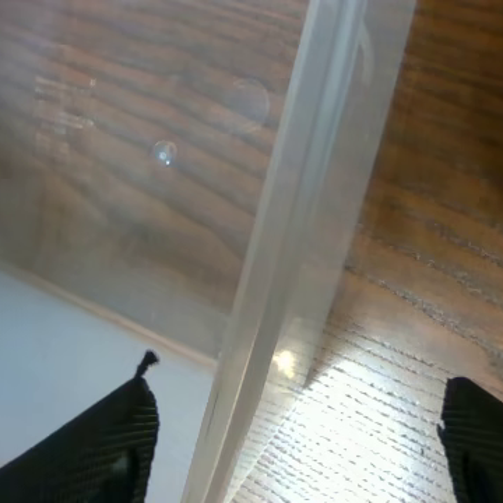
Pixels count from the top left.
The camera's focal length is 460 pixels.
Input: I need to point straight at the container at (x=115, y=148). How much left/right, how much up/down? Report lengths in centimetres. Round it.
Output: 8 cm left, 3 cm up
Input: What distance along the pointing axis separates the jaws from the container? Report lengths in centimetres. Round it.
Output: around 13 cm
